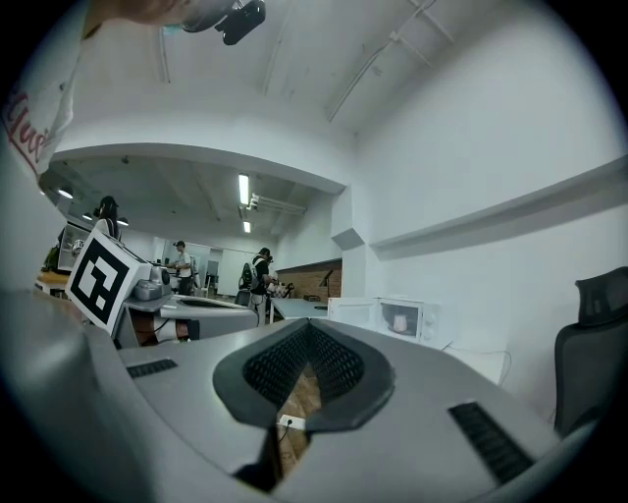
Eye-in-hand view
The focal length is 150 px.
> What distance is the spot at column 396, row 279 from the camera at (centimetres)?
I'd estimate 120.9 centimetres.
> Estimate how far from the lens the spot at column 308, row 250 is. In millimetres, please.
That's 3081 millimetres.
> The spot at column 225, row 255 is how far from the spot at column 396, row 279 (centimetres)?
I get 588.4 centimetres.
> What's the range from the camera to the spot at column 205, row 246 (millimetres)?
I'd estimate 4972 millimetres.
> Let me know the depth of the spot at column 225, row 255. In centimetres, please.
Approximately 529.4 centimetres.
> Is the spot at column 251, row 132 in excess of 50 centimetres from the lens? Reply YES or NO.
YES
